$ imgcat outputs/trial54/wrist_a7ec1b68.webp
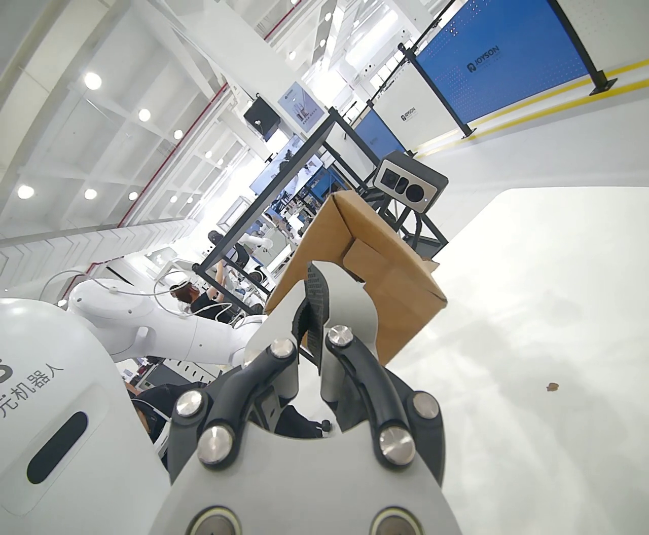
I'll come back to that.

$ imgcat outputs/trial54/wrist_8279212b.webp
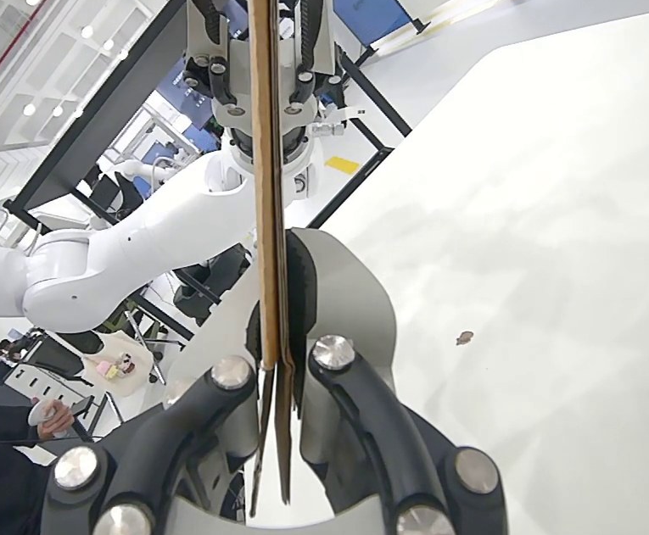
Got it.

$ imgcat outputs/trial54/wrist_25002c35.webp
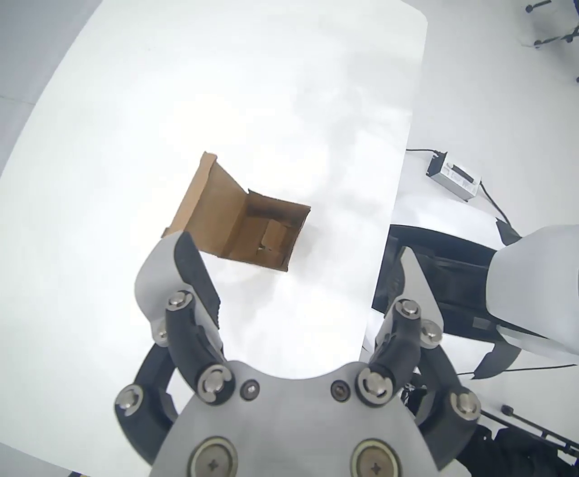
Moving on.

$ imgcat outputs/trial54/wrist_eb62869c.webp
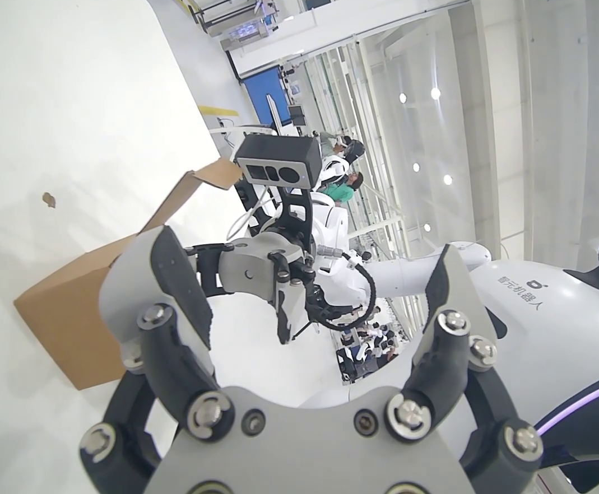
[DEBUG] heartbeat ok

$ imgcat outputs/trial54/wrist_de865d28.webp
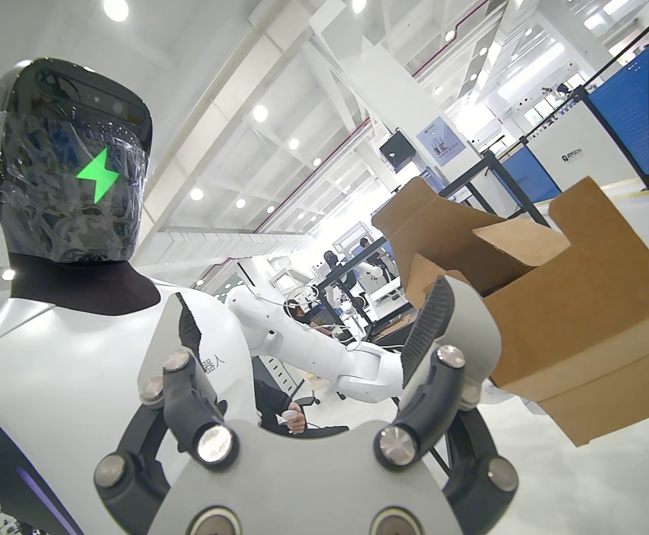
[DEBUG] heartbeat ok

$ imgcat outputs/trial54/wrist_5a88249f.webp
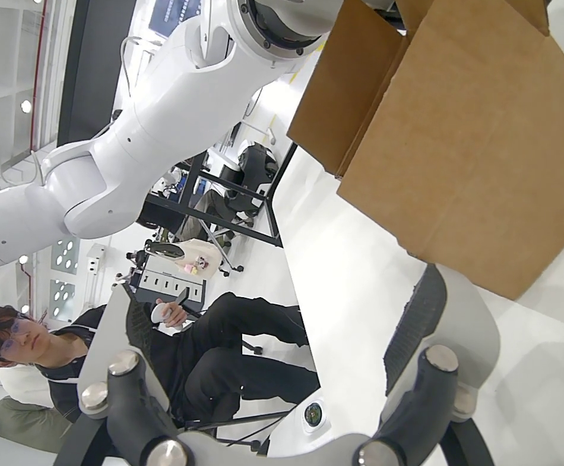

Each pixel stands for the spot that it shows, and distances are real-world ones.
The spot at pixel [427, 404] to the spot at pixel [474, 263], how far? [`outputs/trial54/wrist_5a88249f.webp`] Approximately 0.076 m.
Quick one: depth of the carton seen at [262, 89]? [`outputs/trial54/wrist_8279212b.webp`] Approximately 0.081 m.
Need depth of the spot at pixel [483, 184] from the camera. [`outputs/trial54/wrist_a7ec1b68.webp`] Approximately 1.885 m.
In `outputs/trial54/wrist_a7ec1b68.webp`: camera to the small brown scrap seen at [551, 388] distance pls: Approximately 0.287 m.
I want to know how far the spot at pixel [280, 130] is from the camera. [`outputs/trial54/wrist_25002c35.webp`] Approximately 0.349 m.
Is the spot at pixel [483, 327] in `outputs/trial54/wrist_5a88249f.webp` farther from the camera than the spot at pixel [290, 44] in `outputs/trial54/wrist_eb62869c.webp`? No.
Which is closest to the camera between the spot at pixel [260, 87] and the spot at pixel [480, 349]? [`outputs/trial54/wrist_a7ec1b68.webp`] The spot at pixel [480, 349].
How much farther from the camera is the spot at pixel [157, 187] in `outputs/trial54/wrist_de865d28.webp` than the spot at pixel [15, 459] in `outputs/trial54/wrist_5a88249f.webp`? 3.515 m.
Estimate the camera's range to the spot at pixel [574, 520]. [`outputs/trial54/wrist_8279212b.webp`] Approximately 0.198 m.
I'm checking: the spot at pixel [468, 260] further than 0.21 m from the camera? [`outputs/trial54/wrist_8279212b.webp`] Yes.
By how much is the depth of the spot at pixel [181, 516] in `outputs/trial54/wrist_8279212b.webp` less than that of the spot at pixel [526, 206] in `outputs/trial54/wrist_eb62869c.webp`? 4.640 m.
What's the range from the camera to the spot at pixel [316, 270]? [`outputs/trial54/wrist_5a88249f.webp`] Approximately 0.315 m.
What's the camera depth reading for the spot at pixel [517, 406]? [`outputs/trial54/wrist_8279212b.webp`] Approximately 0.253 m.
